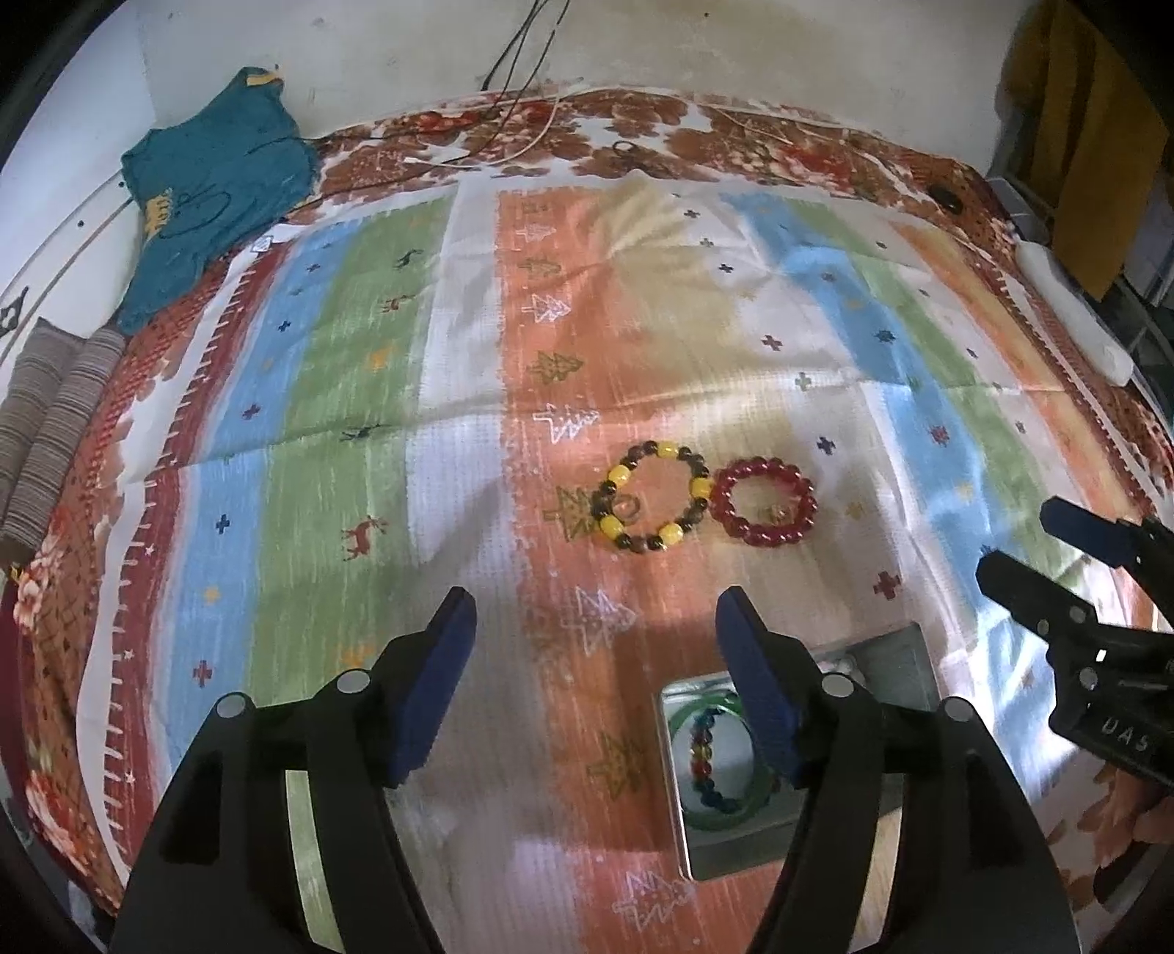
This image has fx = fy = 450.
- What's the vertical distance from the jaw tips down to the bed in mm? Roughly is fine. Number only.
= 114
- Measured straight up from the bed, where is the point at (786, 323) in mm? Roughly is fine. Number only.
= 0
